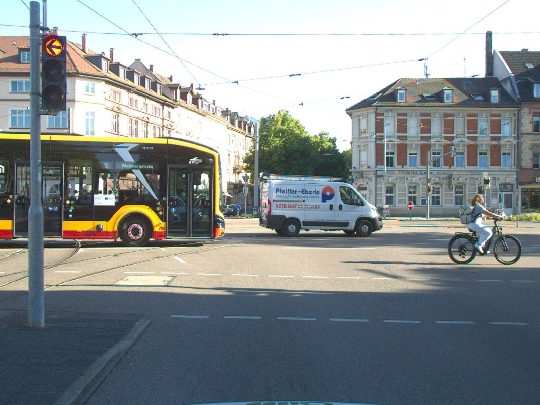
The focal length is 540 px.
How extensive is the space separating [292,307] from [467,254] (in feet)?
24.5

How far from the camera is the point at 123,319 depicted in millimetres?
6616

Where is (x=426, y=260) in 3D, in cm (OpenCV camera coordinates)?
(406, 142, 1421)

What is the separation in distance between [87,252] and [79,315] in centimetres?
840

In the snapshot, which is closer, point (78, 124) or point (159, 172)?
point (159, 172)

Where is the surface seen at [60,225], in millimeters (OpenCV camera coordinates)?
(-6204, 646, 16056)

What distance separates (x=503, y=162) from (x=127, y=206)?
5152cm

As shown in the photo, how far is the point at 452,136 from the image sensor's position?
58.4m

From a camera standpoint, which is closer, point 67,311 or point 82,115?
point 67,311

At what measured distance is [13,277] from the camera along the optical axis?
9814mm

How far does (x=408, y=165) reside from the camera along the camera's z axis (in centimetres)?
5813

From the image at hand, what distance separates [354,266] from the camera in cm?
1242

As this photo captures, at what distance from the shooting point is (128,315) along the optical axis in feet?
22.6

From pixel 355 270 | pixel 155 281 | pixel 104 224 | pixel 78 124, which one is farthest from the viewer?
pixel 78 124

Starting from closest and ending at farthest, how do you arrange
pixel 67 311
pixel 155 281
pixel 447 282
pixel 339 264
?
pixel 67 311 < pixel 155 281 < pixel 447 282 < pixel 339 264

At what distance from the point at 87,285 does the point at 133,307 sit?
213 cm

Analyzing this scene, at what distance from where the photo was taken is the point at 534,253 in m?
16.0

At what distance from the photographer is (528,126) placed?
2309 inches

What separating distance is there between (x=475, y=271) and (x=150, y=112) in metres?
62.1

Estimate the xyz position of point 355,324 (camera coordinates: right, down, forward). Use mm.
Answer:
(1068, 1445, 6826)

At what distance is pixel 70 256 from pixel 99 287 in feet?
17.7

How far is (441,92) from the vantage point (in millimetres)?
58777
